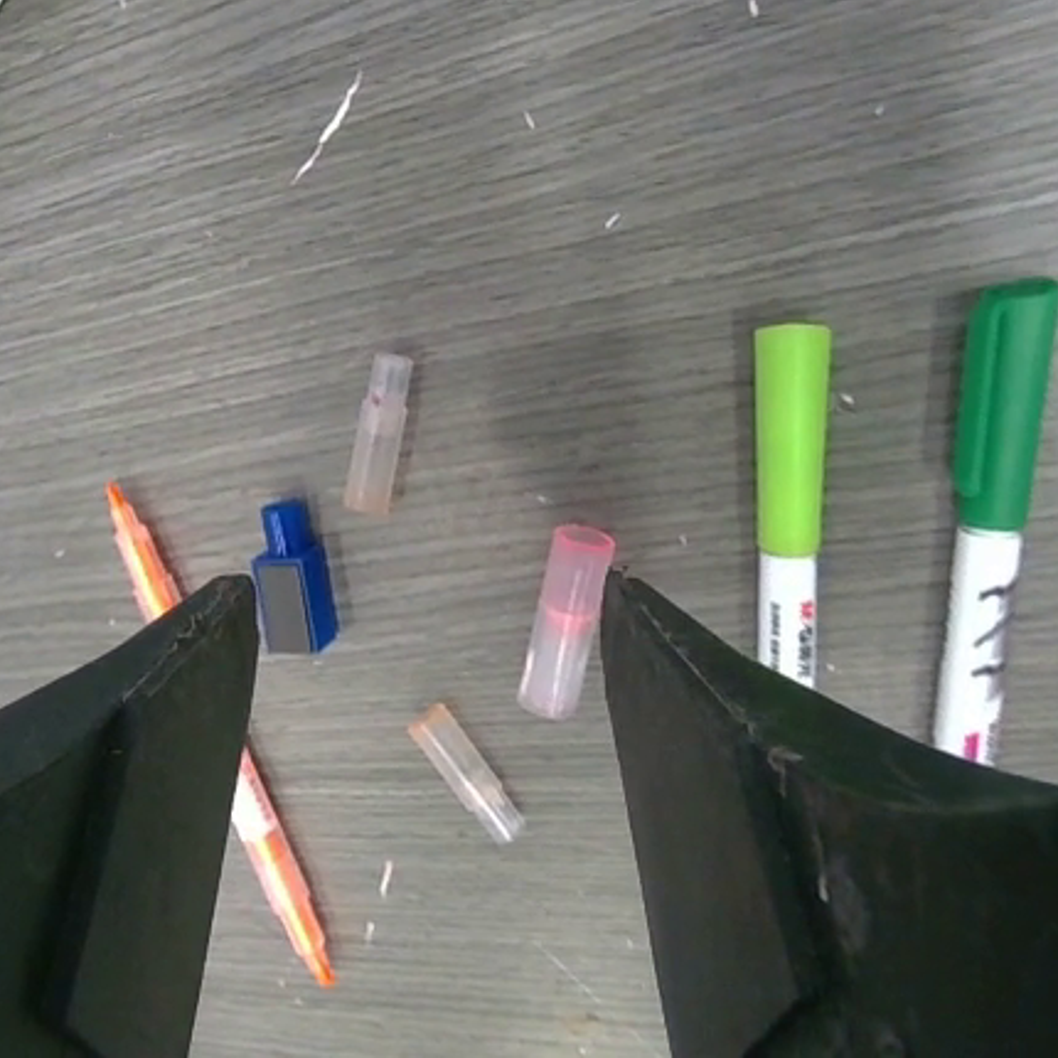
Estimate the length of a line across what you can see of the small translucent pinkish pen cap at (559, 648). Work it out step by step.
Actual size ≈ 3.9 cm
Opposite edges: (544, 714), (587, 527)
Size in the image = √((587 - 544)² + (714 - 527)²) = 192 px
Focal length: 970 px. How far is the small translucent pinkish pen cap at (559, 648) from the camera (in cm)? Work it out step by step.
Distance from the camera = focal length × actual size / size in the image = 970 × 3.9 / 192 = 19.7 cm
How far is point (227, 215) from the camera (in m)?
0.208
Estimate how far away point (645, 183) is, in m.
0.178
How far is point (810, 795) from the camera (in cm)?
6.7
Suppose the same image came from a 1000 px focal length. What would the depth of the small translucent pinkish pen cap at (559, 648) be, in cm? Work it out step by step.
Distance from the camera = focal length × actual size / size in the image = 1000 × 3.9 / 192 = 20.3 cm
